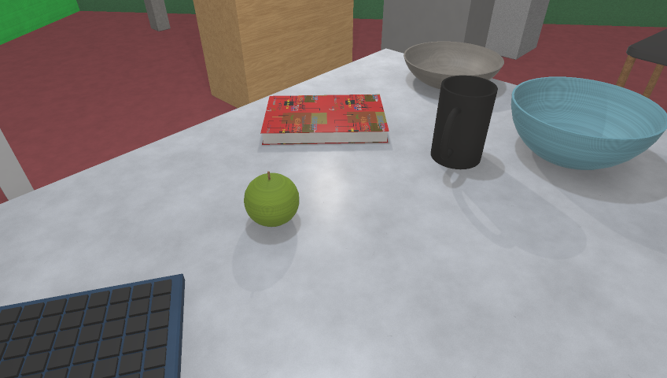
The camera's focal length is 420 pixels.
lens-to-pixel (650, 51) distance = 1454mm
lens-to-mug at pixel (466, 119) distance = 542mm
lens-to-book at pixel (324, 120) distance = 666mm
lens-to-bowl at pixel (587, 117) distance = 647mm
